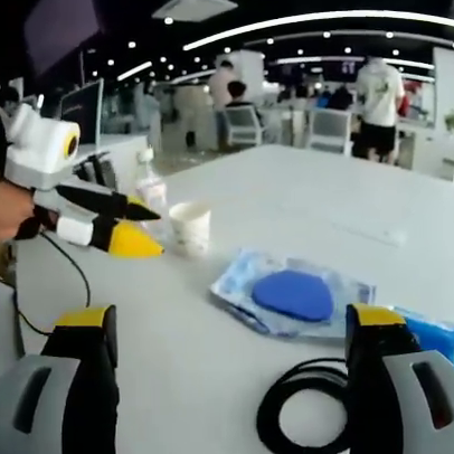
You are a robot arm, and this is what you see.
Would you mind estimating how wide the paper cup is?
2.3 inches.
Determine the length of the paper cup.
3.7 inches.
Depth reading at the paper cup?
14.5 inches.
